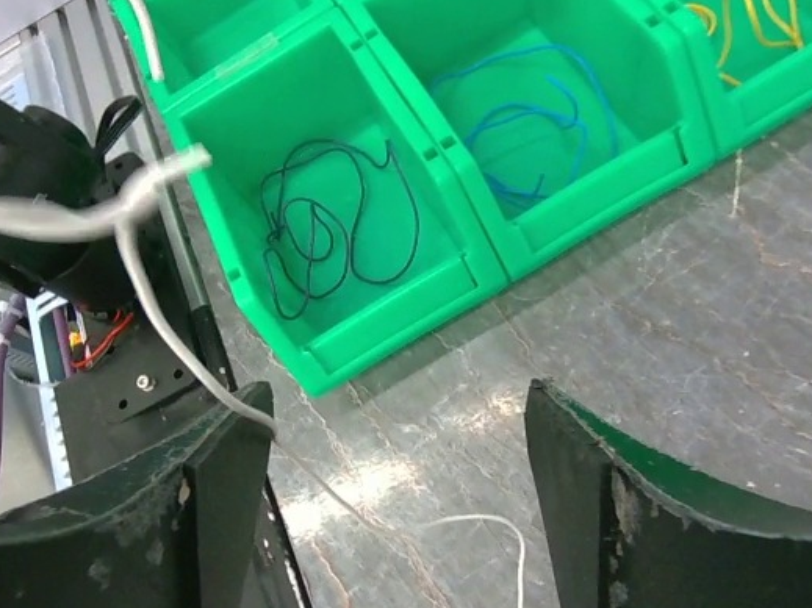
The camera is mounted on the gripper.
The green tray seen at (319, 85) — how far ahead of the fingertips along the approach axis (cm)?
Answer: 26.4
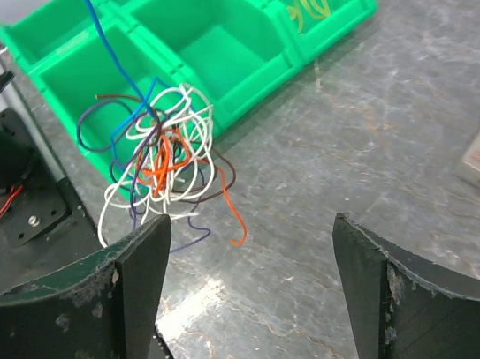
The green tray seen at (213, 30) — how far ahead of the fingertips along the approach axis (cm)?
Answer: 37.4
